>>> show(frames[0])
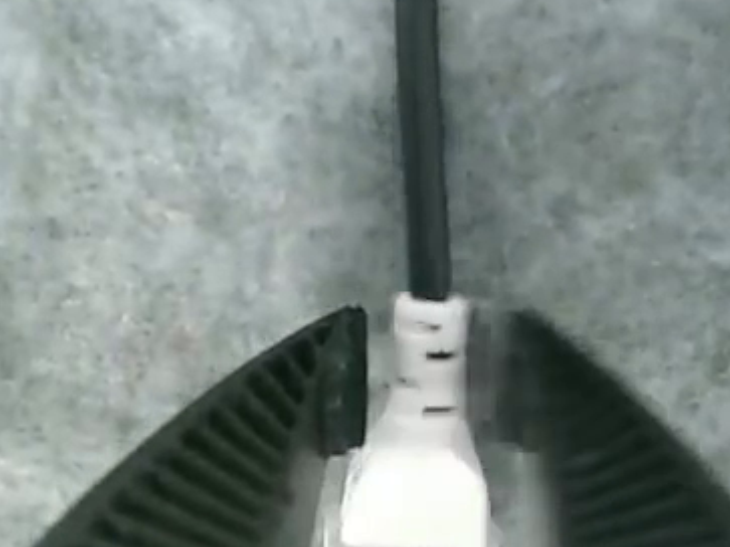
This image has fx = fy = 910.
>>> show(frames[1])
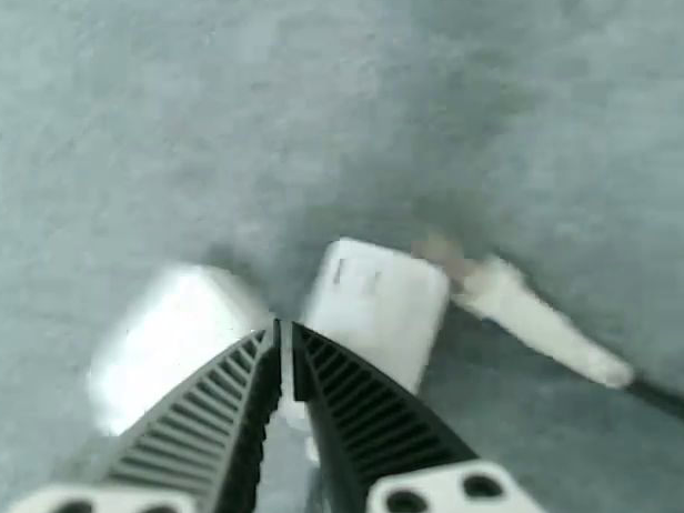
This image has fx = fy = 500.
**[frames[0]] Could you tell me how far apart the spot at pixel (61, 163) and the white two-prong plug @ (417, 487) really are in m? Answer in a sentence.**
A straight line from the spot at pixel (61, 163) to the white two-prong plug @ (417, 487) would be 0.066 meters long.

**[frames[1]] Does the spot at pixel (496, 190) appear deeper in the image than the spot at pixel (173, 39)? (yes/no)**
no

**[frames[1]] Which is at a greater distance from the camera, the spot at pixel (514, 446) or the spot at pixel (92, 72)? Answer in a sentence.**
Between the spot at pixel (92, 72) and the spot at pixel (514, 446), the one that lies farther from the camera is the spot at pixel (92, 72).

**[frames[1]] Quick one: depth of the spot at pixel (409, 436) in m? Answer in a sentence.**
The depth of the spot at pixel (409, 436) is 0.089 meters.

